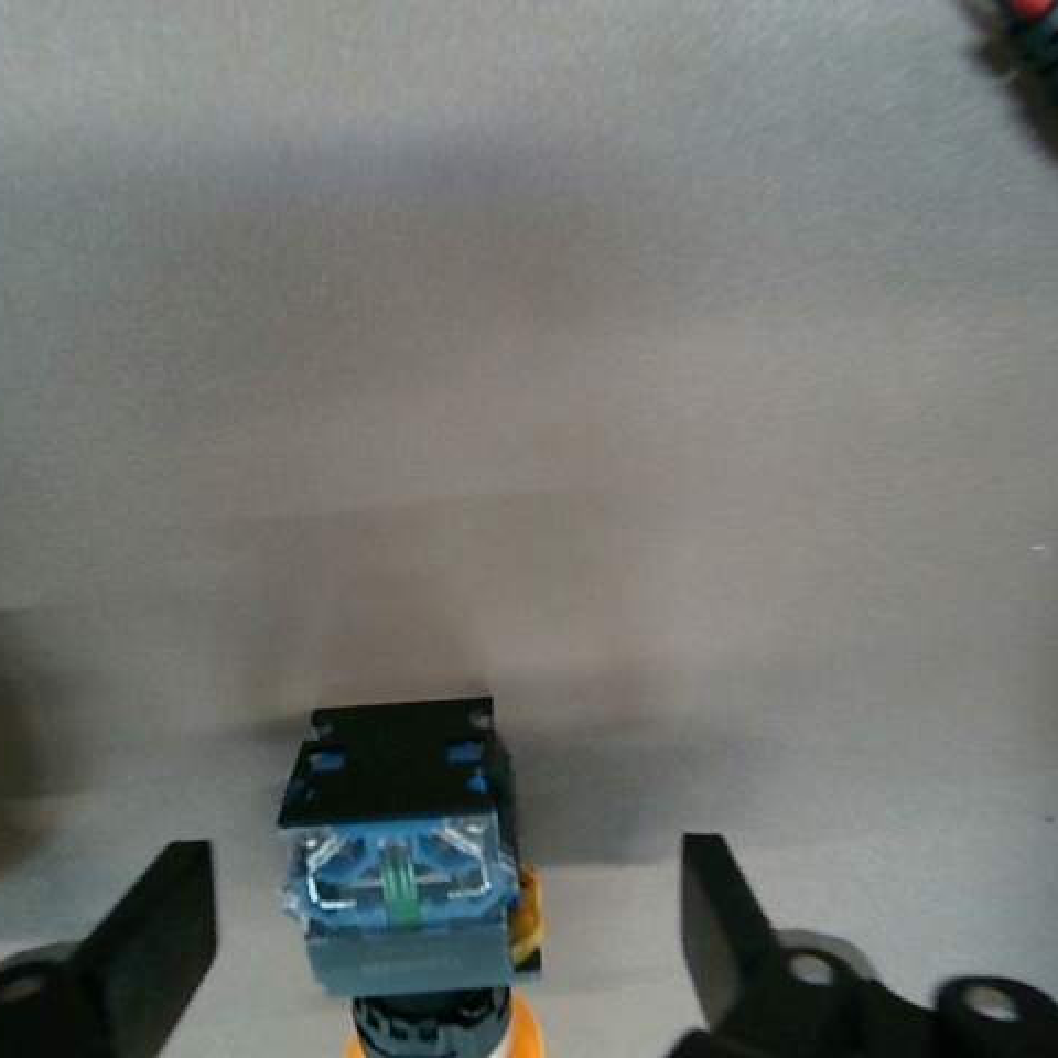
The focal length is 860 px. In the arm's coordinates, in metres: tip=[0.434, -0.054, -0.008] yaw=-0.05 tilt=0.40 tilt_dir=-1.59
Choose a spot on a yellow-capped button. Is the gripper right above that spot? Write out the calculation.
Yellow-capped button: pixel (404, 871)
Where the gripper would land: (451, 861)
Offset right in the image ≈ -0.005 m
Offset up in the image ≈ 0.026 m
Image right, in the arm's axes = (cos(yaw), sin(yaw)) = (cos(-0.05), sin(-0.05)) = (0.999, -0.050)
Image up, in the arm's axes = (-sin(yaw), cos(yaw)) = (0.050, 0.999)
Move = offset right × image right + offset up × image up = -0.005 × (0.999, -0.050) + 0.026 × (0.050, 0.999) = (-0.004, 0.026) m
New position = tip + move = (0.434, -0.054) + (-0.004, 0.026) = (0.430, -0.028) m
Length of the move = √((-0.004)² + 0.026²) = 0.026 m
Lined up (within 0.02 m)? 0.026 ≥ 0.02, so no
